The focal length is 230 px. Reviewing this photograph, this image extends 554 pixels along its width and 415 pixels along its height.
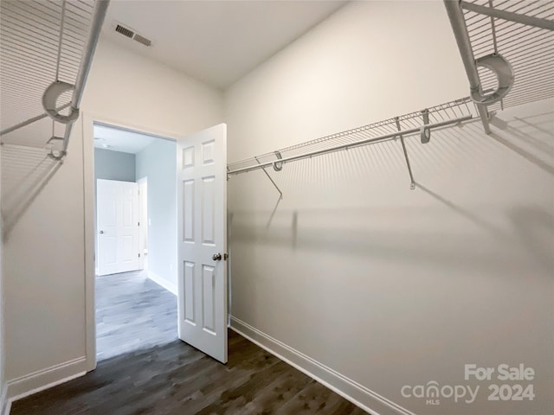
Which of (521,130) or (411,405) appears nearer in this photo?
(521,130)

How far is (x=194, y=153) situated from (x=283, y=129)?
0.92 metres

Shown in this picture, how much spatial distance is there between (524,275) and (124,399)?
2.59 metres

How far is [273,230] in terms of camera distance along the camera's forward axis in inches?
89.5

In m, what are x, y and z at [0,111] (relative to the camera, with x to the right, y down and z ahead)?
(-1.90, -0.66, 1.61)

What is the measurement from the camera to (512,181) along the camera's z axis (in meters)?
1.13

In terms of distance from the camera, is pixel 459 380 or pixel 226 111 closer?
pixel 459 380

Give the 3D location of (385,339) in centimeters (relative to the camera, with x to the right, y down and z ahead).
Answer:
(72, 87, 155)

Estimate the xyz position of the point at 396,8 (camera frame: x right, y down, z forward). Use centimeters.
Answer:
(75, -126, 148)

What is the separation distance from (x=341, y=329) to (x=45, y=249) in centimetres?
236

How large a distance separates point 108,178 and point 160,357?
4627 mm

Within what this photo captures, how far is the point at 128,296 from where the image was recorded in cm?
379

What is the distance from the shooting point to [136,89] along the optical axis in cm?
223

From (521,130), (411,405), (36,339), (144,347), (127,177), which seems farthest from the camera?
(127,177)

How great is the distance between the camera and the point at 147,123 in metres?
2.30

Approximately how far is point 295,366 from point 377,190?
65.3 inches

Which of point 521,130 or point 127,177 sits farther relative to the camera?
point 127,177

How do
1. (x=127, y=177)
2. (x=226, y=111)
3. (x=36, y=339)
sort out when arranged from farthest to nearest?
(x=127, y=177)
(x=226, y=111)
(x=36, y=339)

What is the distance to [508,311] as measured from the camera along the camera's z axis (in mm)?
1147

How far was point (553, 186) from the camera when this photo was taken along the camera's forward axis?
1037 millimetres

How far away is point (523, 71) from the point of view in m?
0.98

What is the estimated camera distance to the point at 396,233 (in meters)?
1.49

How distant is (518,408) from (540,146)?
4.10ft
